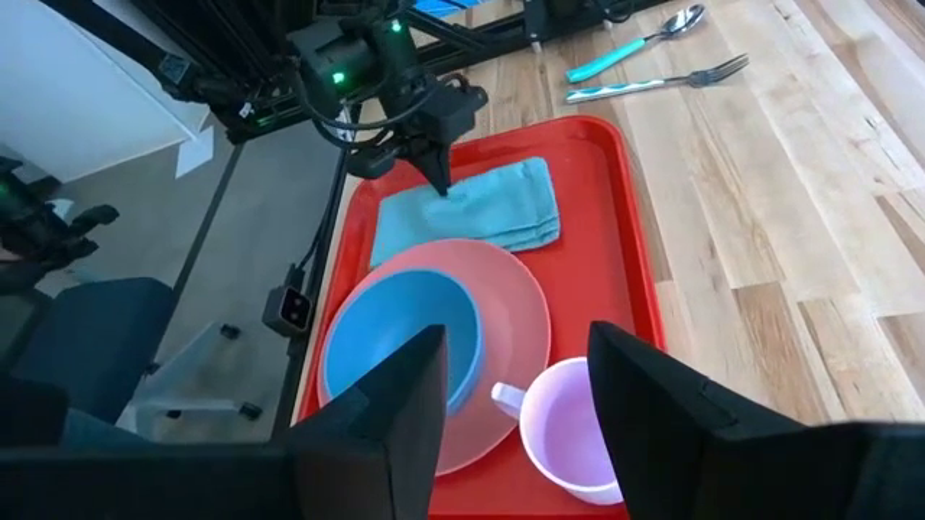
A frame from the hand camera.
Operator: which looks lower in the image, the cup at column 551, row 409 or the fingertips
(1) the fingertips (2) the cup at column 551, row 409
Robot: (2)
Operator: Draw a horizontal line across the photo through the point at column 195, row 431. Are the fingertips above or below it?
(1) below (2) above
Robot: (2)
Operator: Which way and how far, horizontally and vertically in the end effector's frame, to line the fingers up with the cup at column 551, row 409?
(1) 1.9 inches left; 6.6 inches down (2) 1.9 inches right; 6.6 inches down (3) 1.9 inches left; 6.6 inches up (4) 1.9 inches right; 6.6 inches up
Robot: (2)
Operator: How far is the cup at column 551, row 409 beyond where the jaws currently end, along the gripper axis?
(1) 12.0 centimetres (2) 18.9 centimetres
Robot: (2)
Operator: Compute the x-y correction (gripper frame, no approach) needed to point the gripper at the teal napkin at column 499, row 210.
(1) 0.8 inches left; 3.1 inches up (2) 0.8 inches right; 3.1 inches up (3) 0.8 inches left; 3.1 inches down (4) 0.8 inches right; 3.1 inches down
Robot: (4)
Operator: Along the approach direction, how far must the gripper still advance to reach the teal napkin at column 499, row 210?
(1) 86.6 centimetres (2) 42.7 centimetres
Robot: (2)
